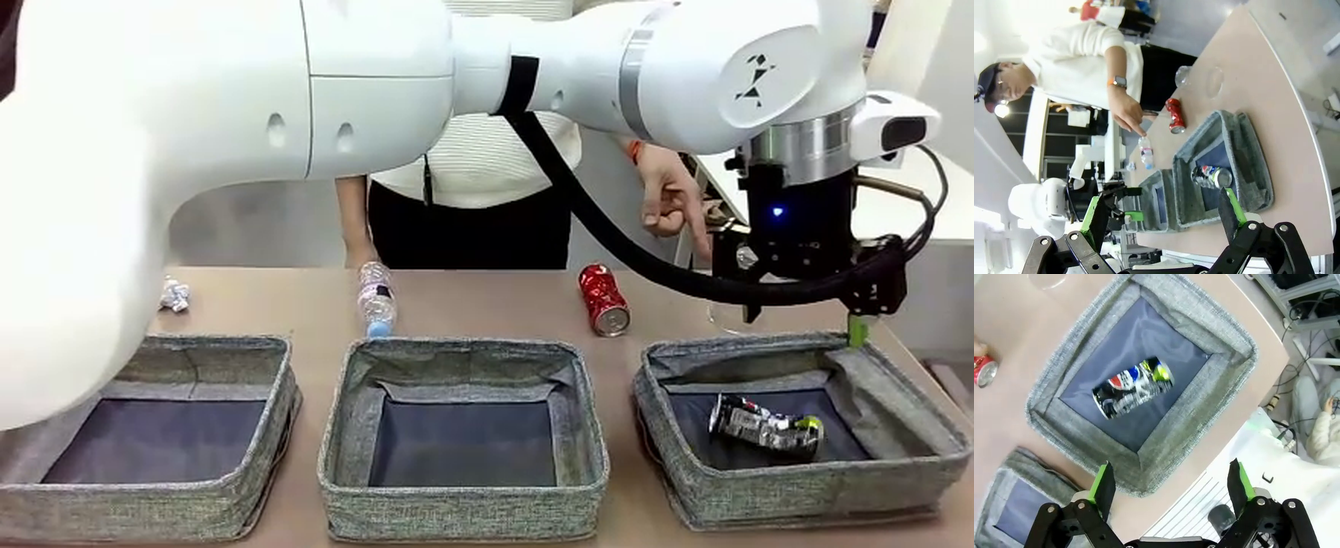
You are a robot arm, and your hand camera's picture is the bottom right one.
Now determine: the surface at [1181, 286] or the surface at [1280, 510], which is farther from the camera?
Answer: surface at [1181, 286]
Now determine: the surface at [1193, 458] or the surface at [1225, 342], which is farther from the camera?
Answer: surface at [1193, 458]
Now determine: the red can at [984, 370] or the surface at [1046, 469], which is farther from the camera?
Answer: surface at [1046, 469]
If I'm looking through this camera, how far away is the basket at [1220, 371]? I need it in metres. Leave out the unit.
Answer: 0.333
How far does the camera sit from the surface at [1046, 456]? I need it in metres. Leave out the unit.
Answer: 0.322
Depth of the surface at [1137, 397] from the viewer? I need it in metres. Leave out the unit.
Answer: 0.294
